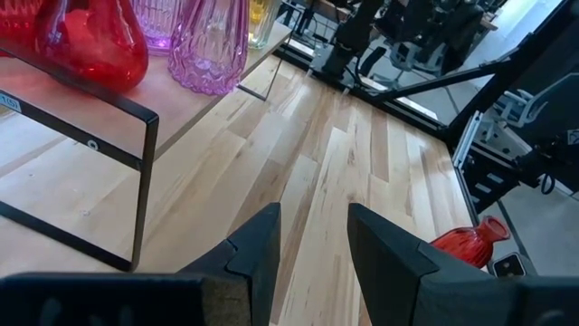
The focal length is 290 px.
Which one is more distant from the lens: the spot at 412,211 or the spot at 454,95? The spot at 454,95.
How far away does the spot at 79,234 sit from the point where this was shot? 10.9 inches.
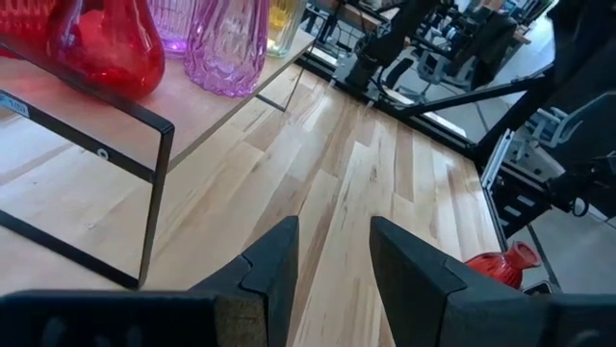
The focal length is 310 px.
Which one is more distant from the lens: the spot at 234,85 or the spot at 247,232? The spot at 247,232.
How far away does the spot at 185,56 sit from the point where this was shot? 11.0 inches.
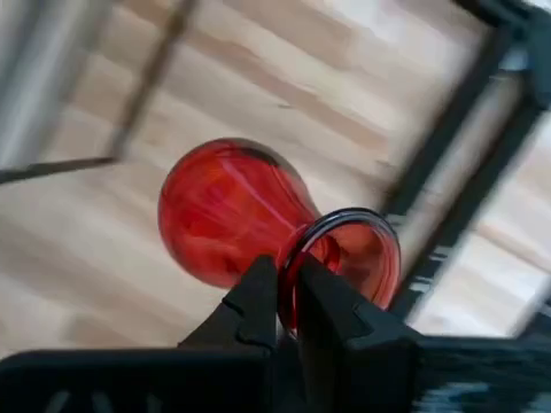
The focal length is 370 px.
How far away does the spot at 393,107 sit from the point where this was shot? 13.3 inches.
